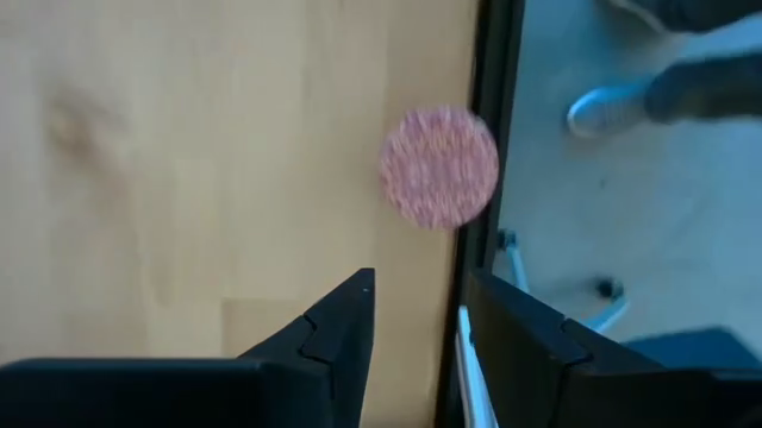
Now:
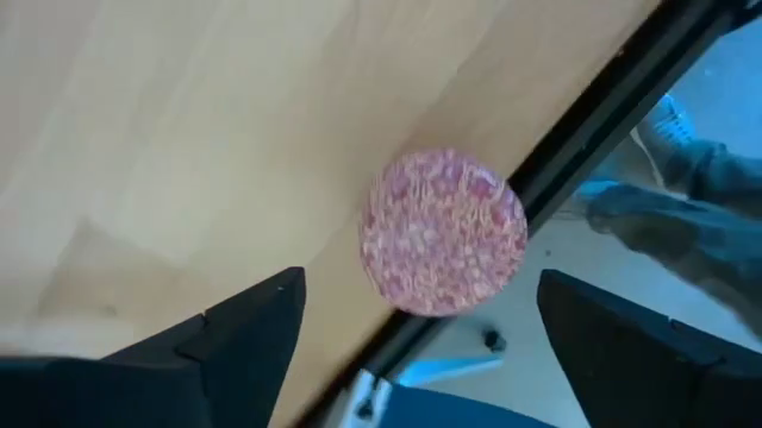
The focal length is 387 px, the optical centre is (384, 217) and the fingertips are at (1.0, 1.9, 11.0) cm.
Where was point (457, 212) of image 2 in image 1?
[432, 143]
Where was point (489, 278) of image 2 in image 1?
[482, 173]
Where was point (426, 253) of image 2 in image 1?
[431, 181]
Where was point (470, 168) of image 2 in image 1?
[422, 112]
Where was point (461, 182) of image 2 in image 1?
[421, 123]
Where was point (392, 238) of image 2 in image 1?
[404, 183]
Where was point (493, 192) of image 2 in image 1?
[444, 116]
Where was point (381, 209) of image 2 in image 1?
[387, 170]
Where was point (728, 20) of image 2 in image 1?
out of view
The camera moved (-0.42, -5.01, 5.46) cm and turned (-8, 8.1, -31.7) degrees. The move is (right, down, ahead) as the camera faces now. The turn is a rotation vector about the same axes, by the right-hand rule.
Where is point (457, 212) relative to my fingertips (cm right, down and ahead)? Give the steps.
Match in image 1: (432, 143)
Lens distortion: small
Corrected for the turn = (432, 143) rotated by (8, -8.1, 31.7) degrees = (427, 112)
Shift in y = 112 − 212 = -100 px
Pixels from centre = 112 − 217 = -105 px
Depth = (focal length × move down − pixels from centre × move ahead) / shift = (387 × (-5.01) − (-105) × 5.46) / (-100) = (-1938.87 − (-573.3)) / (-100) = -1365.57 / (-100) = 13.7 cm
Right of the camera = (x − centre x) × depth / focal length = (457 − 384) × 13.7 / 387 = 2.6 cm
Down from the camera = (y − centre y) × depth / focal length = (212 − 217) × 13.7 / 387 = -0.2 cm
From the fingertips = (right, down, depth) − fingertips = (2.6, -0.2, 13.7) − (1.0, 1.9, 11.0) = (1.6, -2.1, 2.7) cm
If I closed now, would that point be between the fingertips? no
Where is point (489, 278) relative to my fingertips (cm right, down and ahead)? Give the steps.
Match in image 1: (482, 173)
Lens distortion: small
Corrected for the turn = (482, 173) rotated by (8, -8.1, 31.7) degrees = (452, 165)
Shift in y = 165 − 278 = -113 px
Pixels from centre = 165 − 217 = -52 px
Depth = (focal length × move down − pixels from centre × move ahead) / shift = (387 × (-5.01) − (-52) × 5.46) / (-113) = (-1938.87 − (-283.92)) / (-113) = -1654.95 / (-113) = 14.6 cm
Right of the camera = (x − centre x) × depth / focal length = (489 − 384) × 14.6 / 387 = 4.0 cm
Down from the camera = (y − centre y) × depth / focal length = (278 − 217) × 14.6 / 387 = 2.3 cm
From the fingertips = (right, down, depth) − fingertips = (4.0, 2.3, 14.6) − (1.0, 1.9, 11.0) = (3.0, 0.4, 3.6) cm
If I closed now, would that point be between the fingertips? no
